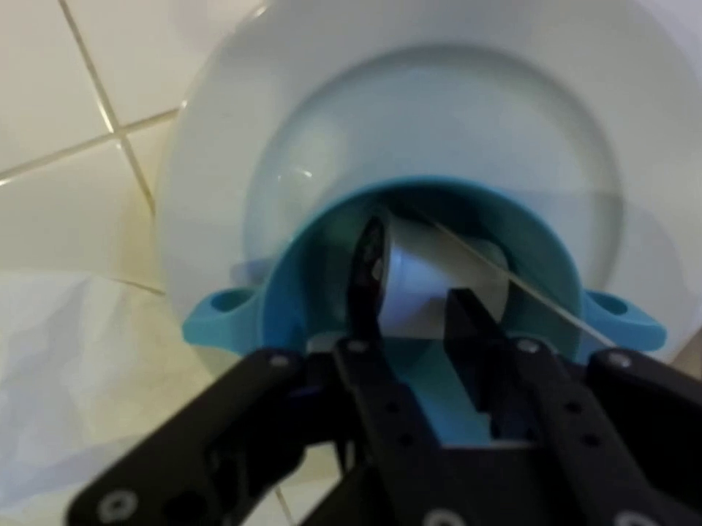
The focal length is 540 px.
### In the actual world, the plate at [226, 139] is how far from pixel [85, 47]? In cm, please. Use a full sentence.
In the real scene, the plate at [226, 139] and pixel [85, 47] are separated by 6.8 cm, point to point.

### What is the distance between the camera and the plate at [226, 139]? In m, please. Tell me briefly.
The plate at [226, 139] is at a depth of 0.194 m.

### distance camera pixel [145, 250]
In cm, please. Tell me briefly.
In camera coordinates, pixel [145, 250] has a depth of 22.9 cm.

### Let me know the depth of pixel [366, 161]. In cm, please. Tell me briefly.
Pixel [366, 161] lies at roughly 20.7 cm from the camera.

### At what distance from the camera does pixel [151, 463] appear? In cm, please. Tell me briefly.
The camera sees pixel [151, 463] at a depth of 8.7 cm.

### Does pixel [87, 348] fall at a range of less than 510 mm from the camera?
Yes

